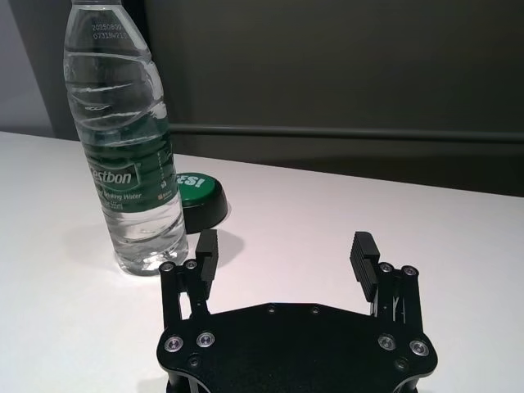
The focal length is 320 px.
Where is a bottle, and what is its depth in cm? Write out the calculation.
Pixel: (132, 155)
Edges: (81, 143), (168, 127)
Apparent size = √((168 − 81)² + (143 − 127)²) = 88 px
True size ≈ 5.7 cm
Distance = focal length × true size ÷ apparent size = 320 × 5.7 ÷ 88 = 20.7 cm
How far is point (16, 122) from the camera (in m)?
0.632
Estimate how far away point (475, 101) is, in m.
0.816
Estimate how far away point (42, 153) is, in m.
0.520
